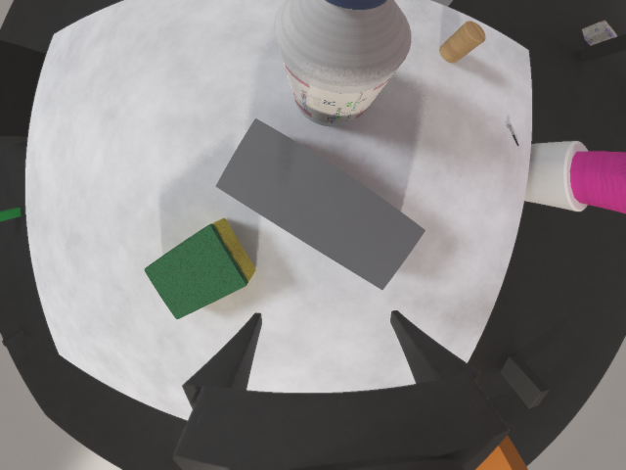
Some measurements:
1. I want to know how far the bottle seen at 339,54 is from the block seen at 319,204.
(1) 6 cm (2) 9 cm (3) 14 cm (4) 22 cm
(2) 9 cm
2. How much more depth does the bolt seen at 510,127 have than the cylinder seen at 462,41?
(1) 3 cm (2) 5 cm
(2) 5 cm
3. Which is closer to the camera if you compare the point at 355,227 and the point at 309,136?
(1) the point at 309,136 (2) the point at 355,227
(2) the point at 355,227
